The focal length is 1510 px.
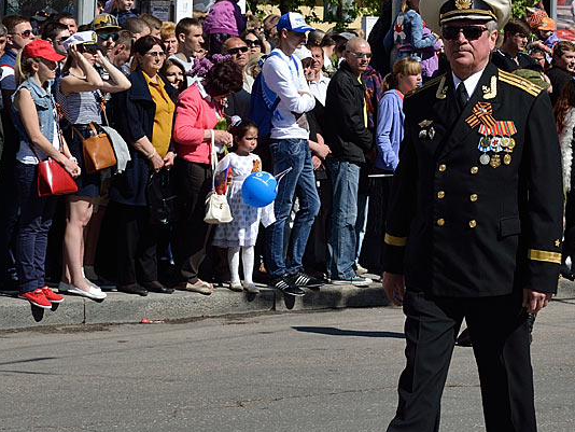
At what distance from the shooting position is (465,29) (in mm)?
5706

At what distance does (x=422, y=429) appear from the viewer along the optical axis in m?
5.58

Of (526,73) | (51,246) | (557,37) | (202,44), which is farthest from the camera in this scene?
(557,37)

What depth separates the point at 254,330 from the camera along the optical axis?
1152cm

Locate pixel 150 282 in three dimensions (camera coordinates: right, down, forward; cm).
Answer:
(-113, 55, 1247)

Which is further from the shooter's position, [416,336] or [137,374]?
[137,374]

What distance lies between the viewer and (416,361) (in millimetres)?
5597

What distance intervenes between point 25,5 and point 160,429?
9295 mm

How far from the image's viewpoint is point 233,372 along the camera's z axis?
923cm

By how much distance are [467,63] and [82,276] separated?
665 centimetres

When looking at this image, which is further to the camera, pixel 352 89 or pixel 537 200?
pixel 352 89

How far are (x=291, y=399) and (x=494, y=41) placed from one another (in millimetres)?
3026

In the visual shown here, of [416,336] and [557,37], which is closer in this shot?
[416,336]

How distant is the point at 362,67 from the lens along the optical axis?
1352 centimetres

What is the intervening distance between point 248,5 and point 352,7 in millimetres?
5216

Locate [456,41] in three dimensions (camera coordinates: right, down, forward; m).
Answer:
(0.64, -0.66, 5.73)

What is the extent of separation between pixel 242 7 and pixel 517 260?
46.8 ft

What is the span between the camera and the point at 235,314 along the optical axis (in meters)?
12.6

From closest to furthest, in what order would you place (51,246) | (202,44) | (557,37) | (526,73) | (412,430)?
1. (412,430)
2. (526,73)
3. (51,246)
4. (202,44)
5. (557,37)

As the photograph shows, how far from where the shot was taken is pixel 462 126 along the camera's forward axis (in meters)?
5.70

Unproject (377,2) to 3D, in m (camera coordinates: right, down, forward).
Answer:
(1.77, -4.19, 29.77)

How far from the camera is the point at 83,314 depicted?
38.4 feet

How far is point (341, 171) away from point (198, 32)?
6.31ft
